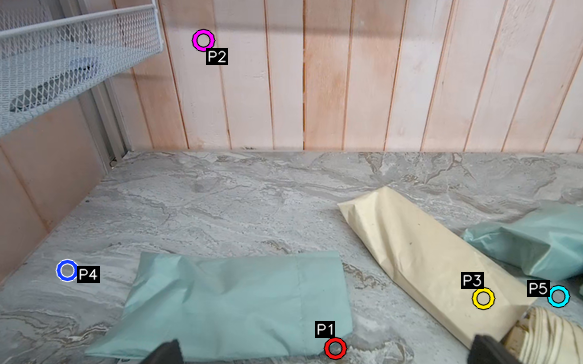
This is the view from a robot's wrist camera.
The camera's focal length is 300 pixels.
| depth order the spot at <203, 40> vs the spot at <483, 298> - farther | the spot at <203, 40> |
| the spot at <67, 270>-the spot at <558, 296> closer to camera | the spot at <558, 296> |
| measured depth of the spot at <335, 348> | 21.5 centimeters |
